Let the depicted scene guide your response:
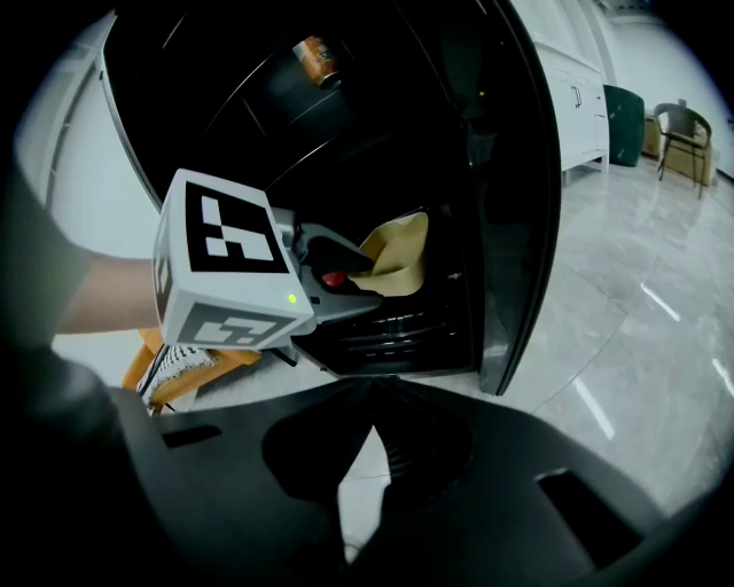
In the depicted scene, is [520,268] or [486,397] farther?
[486,397]

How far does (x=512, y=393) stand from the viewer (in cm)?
26.8

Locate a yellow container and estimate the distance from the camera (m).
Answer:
(397, 252), 0.290 m

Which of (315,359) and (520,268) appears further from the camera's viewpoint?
(315,359)

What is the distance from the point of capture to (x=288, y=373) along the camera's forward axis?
59.9 centimetres

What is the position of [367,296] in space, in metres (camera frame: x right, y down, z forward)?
(-0.005, 0.006, 0.180)

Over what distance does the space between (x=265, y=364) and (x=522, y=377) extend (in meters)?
0.932

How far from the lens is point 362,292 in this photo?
0.588 feet

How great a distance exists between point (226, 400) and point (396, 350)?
1.002 meters

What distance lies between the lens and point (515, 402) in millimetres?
252

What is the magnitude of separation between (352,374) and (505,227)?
423 mm

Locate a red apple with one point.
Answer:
[334,280]

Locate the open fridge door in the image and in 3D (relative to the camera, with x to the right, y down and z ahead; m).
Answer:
(522, 194), at (0.076, -0.049, 0.064)

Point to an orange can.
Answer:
[317,60]

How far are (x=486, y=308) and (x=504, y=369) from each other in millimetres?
128

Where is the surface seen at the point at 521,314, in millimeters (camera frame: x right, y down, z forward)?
(124, 20, 117)

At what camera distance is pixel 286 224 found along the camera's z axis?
12.6 centimetres

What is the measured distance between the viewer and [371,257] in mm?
303

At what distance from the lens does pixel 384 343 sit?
0.373 metres

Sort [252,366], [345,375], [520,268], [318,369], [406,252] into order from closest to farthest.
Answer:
[520,268], [406,252], [345,375], [318,369], [252,366]

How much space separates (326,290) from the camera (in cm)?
14.6
